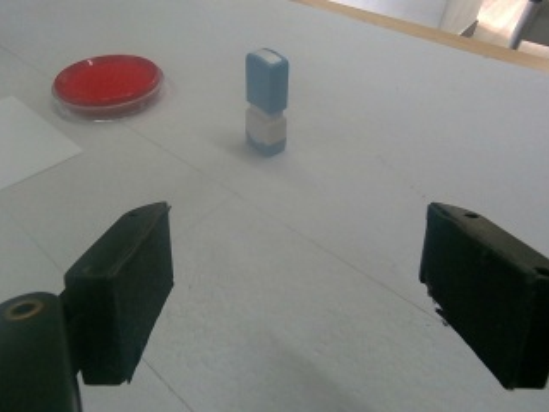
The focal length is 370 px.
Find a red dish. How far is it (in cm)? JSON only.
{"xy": [105, 86], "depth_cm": 27.3}
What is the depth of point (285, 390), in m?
0.139
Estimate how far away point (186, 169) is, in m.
0.227
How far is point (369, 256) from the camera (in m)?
0.184
